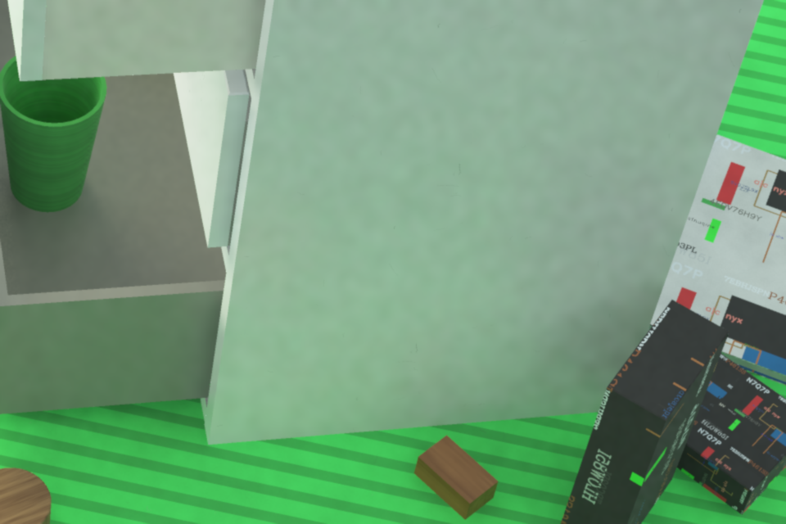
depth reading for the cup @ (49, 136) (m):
1.73
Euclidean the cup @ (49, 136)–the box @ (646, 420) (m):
0.43
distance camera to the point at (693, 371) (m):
1.61
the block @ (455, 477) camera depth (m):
1.71
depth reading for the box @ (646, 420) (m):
1.59
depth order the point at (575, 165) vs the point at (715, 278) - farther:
point at (715, 278)
